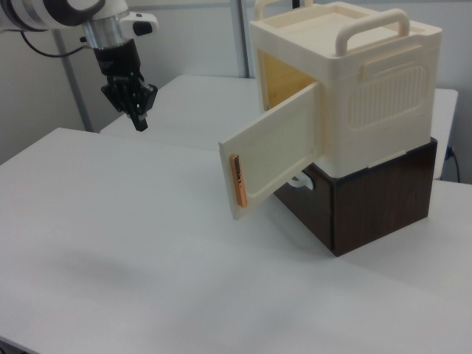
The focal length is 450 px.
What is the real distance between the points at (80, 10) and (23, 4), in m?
0.083
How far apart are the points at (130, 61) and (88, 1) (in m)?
0.140
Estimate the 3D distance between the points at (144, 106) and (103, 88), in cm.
10.2
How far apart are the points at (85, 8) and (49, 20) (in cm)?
5.6
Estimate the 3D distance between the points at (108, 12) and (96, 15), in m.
0.020
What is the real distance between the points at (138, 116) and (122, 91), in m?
0.055
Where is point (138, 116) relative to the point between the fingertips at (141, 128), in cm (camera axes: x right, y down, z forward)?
-0.1, -2.2, -2.8
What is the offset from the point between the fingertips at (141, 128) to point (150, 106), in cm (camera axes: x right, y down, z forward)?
2.4, -3.9, -4.0
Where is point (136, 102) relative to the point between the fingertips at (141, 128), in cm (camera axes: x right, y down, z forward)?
-0.1, -4.6, -5.0
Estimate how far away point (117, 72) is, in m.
0.811
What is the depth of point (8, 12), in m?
0.700
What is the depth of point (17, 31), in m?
0.753
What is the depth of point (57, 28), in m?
0.708
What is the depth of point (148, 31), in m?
0.794
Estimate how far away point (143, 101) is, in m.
0.846
